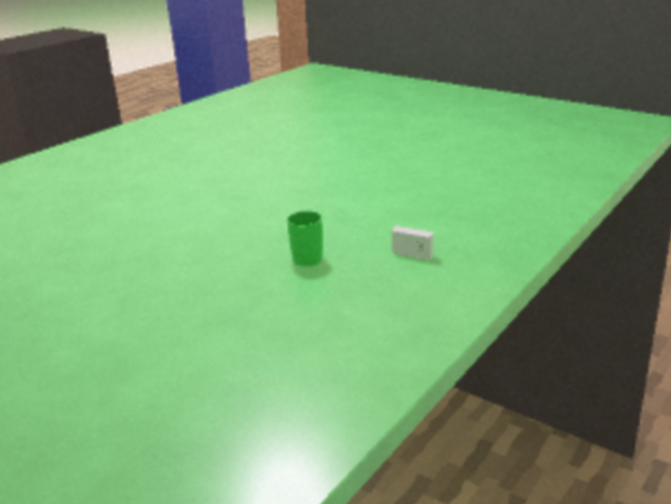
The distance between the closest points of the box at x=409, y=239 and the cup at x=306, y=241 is 92 mm.
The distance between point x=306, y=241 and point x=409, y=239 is 137 mm.
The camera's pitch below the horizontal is 28°.
